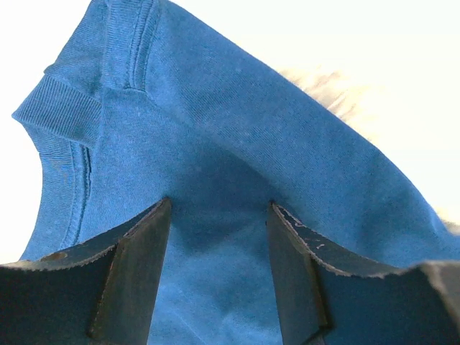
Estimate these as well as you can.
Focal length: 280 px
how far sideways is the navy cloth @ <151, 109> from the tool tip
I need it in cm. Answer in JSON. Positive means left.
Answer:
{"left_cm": 3.3}
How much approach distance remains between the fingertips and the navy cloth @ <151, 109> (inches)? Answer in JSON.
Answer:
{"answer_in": 1.2}
